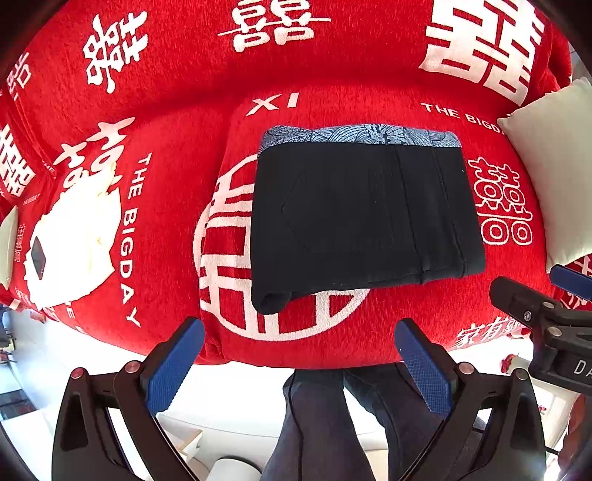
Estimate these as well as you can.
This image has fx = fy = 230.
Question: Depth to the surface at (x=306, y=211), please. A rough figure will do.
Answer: 23 cm

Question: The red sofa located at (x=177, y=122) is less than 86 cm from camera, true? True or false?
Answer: true

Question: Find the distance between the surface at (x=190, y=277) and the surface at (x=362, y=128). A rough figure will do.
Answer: 31 cm

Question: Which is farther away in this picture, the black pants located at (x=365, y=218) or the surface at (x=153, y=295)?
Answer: the surface at (x=153, y=295)

